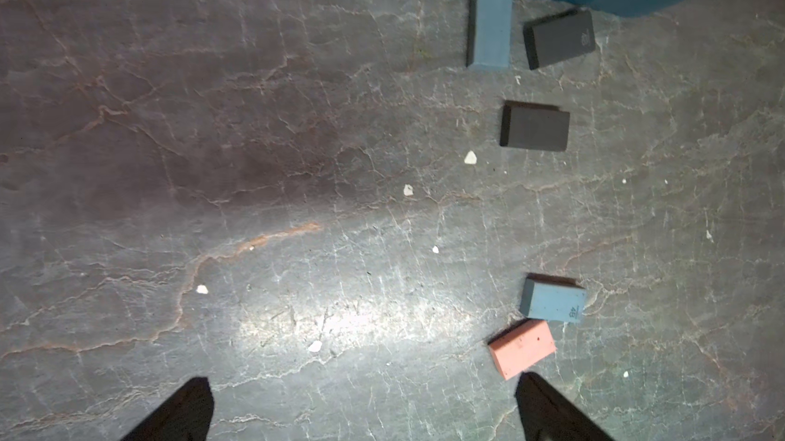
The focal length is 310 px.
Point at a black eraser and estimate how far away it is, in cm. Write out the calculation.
Position in the image: (535, 124)
Edges: (502, 123), (568, 130)
Apparent span = √((568 − 502)² + (130 − 123)²) = 66 px
Physical span ≈ 4.7 cm
Depth = focal length × physical span ÷ apparent span = 310 × 4.7 ÷ 66 = 22.1 cm
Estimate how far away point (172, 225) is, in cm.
18.7
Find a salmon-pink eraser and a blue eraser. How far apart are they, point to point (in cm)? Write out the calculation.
Salmon-pink eraser: pixel (526, 344), depth ≈ 22.5 cm
Blue eraser: pixel (550, 299), depth ≈ 22.4 cm
Difference in the image plane ≈ 3.5 cm
Depth difference = 22.5 − 22.4 = 0.1 cm
Distance = √(difference in the image plane² + depth difference²) = √(3.5² + 0.1²) = 3.5 cm
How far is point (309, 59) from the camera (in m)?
0.19
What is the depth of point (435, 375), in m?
0.23
